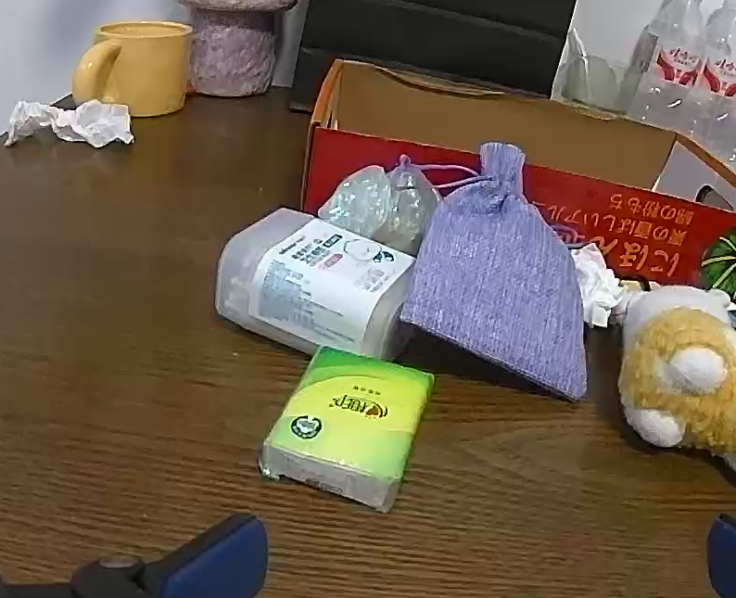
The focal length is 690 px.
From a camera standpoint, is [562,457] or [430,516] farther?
[562,457]

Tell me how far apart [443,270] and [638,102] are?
53.8cm

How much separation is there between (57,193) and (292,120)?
270 millimetres

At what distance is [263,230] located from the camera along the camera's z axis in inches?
12.53

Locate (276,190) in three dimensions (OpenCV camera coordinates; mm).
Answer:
(-66, -77, 488)

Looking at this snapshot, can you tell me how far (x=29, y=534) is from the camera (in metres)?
0.207

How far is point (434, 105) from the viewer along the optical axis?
59.5cm

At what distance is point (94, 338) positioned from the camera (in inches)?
12.03

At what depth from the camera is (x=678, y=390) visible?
27.0 centimetres

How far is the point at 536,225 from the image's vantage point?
13.34 inches

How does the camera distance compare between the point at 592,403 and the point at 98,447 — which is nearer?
the point at 98,447

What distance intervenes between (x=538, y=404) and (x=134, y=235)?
250mm

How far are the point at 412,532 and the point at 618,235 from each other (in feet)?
0.838

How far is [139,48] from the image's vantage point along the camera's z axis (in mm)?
566

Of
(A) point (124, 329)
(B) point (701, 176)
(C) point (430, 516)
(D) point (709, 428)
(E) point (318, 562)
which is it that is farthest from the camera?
(B) point (701, 176)

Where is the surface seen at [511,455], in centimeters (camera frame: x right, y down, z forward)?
(5.8, 6.4, 27.7)

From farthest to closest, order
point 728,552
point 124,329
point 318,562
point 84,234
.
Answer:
point 84,234
point 124,329
point 318,562
point 728,552

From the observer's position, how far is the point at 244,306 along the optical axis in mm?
308

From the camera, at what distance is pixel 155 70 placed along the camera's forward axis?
22.96 inches

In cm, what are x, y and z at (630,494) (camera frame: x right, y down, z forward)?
(10.7, 8.1, 26.4)

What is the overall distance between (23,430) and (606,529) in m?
0.231

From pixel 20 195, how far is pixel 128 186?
7.7 cm

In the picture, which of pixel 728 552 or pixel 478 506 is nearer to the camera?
pixel 728 552
